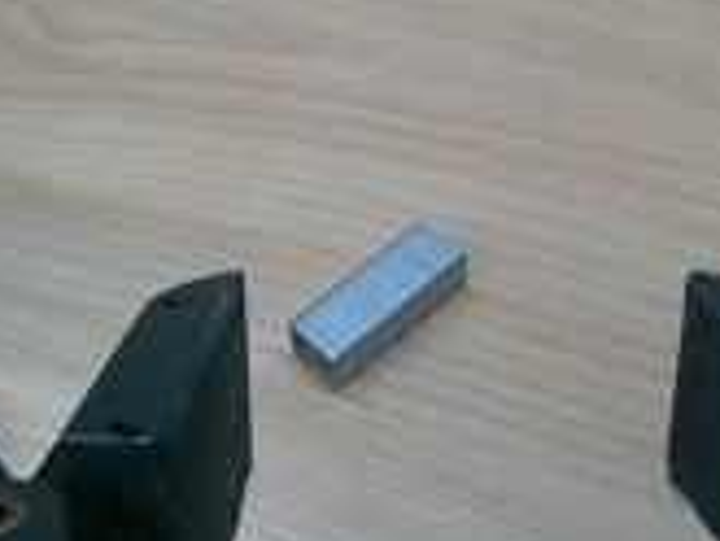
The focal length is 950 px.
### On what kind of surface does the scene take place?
A light wood-grain surface

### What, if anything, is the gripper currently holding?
Nothing

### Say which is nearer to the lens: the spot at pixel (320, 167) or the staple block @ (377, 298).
the staple block @ (377, 298)

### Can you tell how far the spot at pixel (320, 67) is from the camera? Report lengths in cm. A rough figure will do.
24 cm

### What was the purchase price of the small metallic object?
The price cannot be determined from the photo.

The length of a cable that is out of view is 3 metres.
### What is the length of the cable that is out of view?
3 metres

